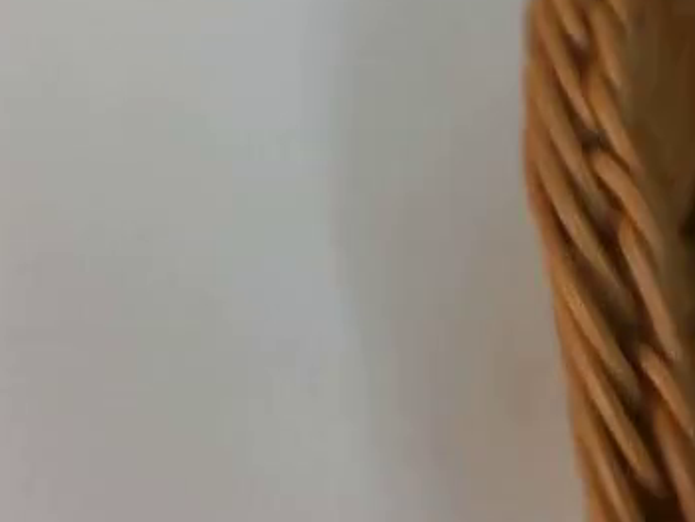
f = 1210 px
[request] depth from camera for pixel x=46, y=376
Give it in m. Answer in JSON.
[reply] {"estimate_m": 0.221}
[request] For the log: distance between pixel x=124, y=403 and pixel x=386, y=159 in m? Answer in JSON.
[reply] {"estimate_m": 0.065}
[request] Please tell me the depth of pixel x=288, y=175 as seen from the camera. Give it in m. Answer in JSON.
[reply] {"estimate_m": 0.230}
